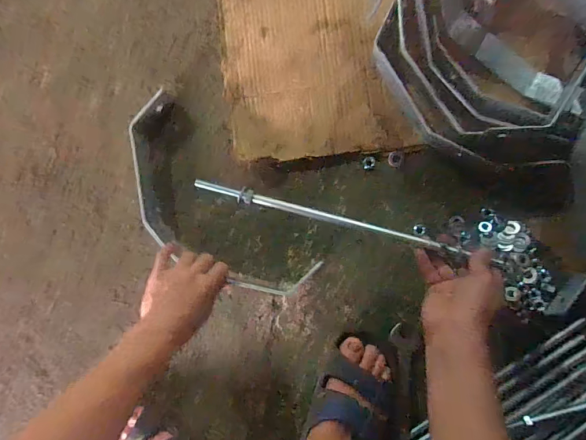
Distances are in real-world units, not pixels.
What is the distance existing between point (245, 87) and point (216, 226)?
9.38 inches

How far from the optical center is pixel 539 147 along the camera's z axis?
1.826ft

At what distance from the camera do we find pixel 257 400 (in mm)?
584

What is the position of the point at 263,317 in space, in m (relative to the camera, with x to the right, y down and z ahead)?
(-0.048, 0.162, 0.604)

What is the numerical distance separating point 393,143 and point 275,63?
0.241 m

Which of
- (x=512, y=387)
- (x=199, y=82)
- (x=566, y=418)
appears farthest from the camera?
(x=199, y=82)

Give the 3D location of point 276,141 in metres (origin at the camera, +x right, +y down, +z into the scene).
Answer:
(-0.027, -0.129, 0.599)

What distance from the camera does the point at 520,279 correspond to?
0.552 metres

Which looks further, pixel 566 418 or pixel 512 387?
pixel 512 387

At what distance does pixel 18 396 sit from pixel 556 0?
1.066 metres

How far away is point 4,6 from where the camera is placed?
2.305 ft

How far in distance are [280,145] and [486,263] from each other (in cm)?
35.3

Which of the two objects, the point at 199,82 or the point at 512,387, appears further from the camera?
the point at 199,82

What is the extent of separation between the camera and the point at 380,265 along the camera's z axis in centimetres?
57.7

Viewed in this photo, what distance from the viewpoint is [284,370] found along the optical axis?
58.9 cm

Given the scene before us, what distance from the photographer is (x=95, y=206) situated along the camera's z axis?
0.642m

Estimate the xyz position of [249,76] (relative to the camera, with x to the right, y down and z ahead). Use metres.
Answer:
(-0.073, -0.243, 0.617)

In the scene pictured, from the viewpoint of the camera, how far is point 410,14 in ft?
1.795

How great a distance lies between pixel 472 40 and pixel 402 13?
0.115 meters

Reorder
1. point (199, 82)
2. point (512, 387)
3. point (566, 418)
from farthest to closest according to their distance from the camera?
1. point (199, 82)
2. point (512, 387)
3. point (566, 418)

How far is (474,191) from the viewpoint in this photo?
1.803 feet

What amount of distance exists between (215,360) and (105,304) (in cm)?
21.4
